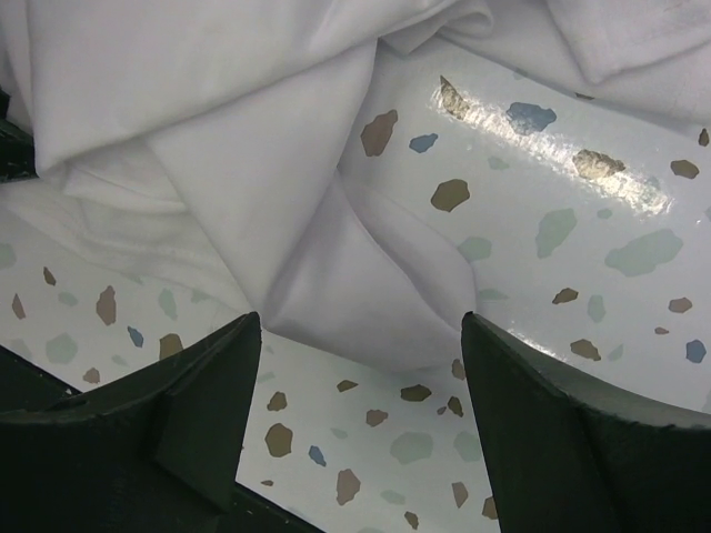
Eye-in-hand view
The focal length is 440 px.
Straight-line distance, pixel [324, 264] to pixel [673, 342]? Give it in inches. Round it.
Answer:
Close to 6 inches.
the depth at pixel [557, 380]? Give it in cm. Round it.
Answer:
It's roughly 9 centimetres from the lens.
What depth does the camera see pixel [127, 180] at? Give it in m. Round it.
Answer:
0.17 metres, roughly.
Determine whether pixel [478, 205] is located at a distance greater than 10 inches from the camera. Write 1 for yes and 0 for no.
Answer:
0
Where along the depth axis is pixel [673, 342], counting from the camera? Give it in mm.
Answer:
I'd estimate 177 millimetres.
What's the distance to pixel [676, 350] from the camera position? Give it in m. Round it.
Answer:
0.18 metres, roughly.
